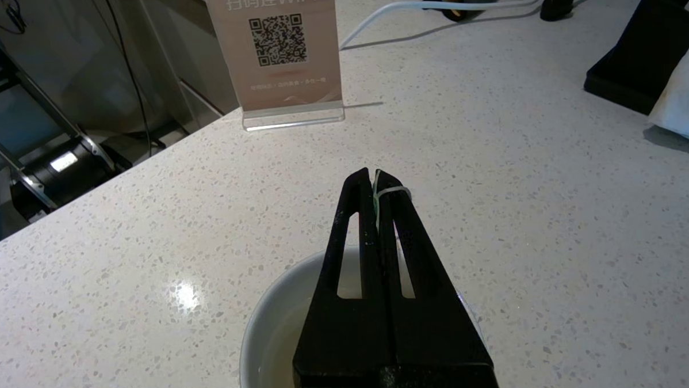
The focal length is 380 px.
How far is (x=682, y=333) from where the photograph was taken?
0.225 m

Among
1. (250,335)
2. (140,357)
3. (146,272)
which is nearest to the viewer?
(250,335)

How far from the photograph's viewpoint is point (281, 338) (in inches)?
5.72

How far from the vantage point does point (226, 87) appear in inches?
34.32

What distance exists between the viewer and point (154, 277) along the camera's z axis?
0.263m

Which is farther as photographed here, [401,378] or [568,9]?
[568,9]

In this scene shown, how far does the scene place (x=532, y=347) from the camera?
0.222m

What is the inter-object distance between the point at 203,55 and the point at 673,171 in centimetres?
88.1

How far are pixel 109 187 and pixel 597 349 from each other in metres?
0.378

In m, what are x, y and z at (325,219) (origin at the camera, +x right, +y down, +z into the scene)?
(-0.015, 0.019, 0.284)

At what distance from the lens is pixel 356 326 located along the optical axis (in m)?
0.075

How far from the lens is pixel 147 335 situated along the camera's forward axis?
0.237m

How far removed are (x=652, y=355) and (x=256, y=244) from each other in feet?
0.846

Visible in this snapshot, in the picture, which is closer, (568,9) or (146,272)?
(146,272)

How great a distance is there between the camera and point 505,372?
0.701 feet

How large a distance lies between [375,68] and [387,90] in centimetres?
4.2

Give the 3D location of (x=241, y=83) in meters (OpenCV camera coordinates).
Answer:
(-0.094, -0.100, 0.341)

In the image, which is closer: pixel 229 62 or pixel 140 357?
pixel 140 357

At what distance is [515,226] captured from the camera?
276 millimetres

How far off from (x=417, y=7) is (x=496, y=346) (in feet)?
1.317

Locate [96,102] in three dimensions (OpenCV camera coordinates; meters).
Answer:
(-0.890, -0.329, 1.335)

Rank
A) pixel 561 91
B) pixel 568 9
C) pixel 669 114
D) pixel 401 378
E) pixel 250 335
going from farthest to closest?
pixel 568 9 > pixel 561 91 > pixel 669 114 > pixel 250 335 > pixel 401 378

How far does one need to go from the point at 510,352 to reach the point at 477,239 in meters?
0.079
